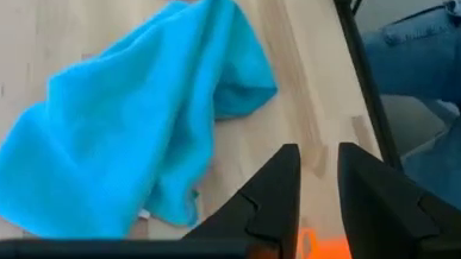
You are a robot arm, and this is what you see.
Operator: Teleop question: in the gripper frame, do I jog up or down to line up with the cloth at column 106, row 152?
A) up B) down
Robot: B
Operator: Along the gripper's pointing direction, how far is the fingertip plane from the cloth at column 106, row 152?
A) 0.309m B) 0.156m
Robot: B
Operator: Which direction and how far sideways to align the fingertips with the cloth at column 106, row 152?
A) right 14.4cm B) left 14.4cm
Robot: B
